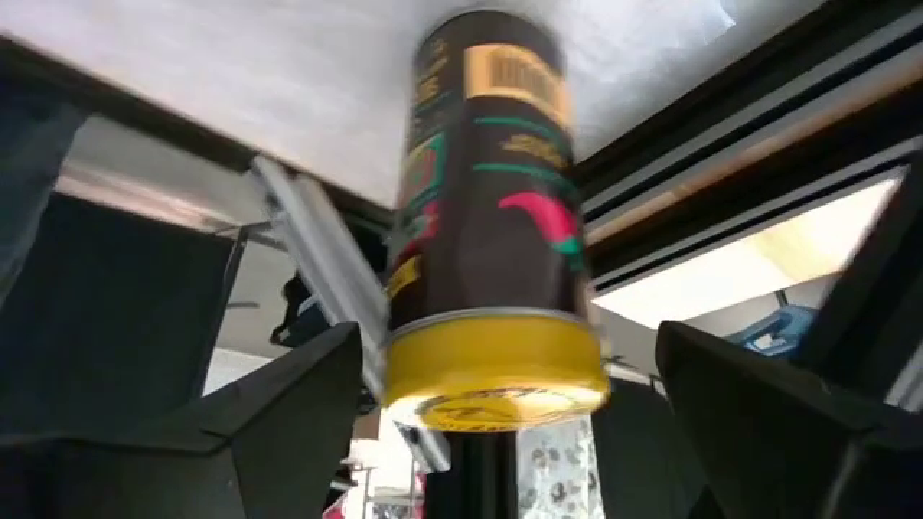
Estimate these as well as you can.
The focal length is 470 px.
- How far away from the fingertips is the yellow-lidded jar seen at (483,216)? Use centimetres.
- around 3.1 cm
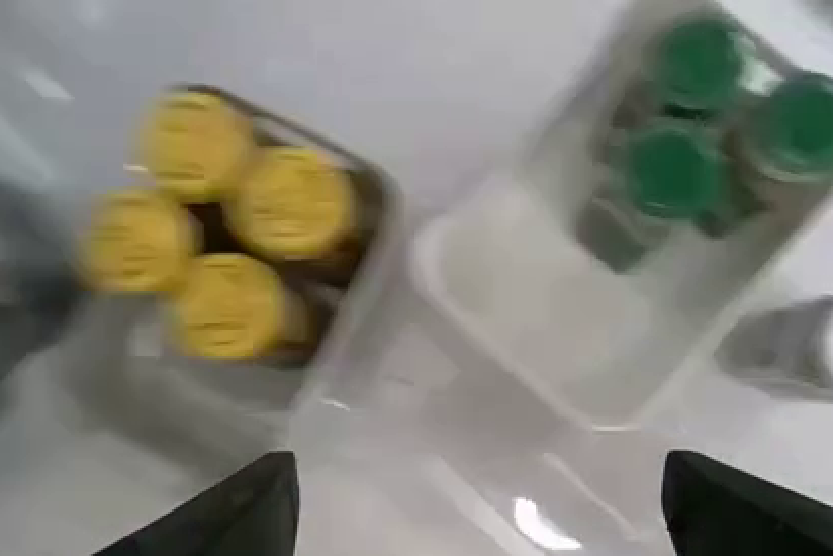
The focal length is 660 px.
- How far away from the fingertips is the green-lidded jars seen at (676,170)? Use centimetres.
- around 21.7 cm
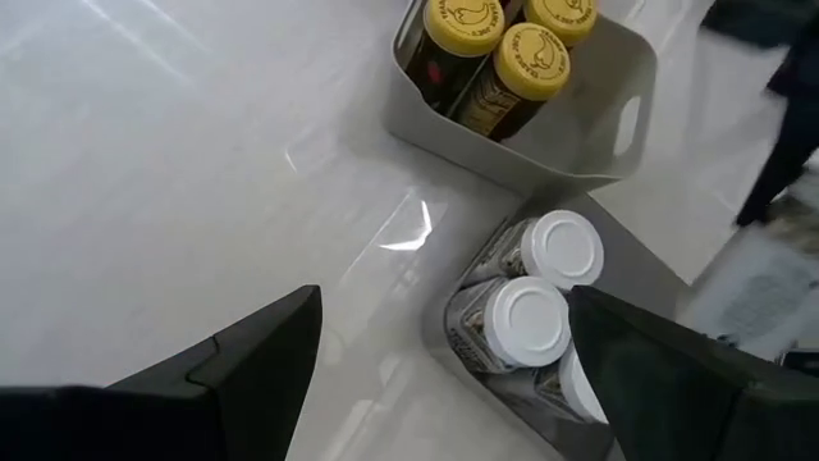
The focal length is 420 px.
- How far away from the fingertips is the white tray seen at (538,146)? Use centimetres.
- around 29.9 cm
